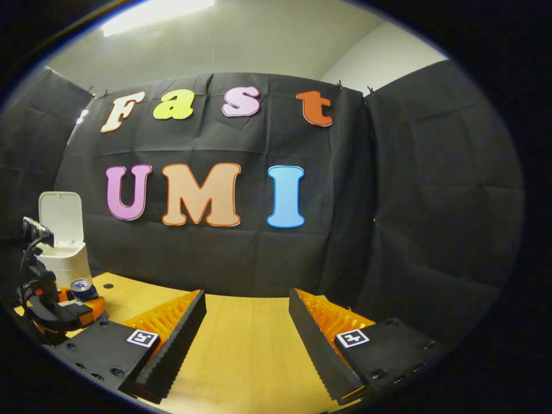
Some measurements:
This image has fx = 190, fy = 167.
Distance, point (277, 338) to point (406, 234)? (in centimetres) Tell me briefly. 72.6cm
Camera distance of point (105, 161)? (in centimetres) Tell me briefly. Roughly 66.9cm.
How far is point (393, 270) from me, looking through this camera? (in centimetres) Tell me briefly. Point (393, 270) sits about 73.4cm away.
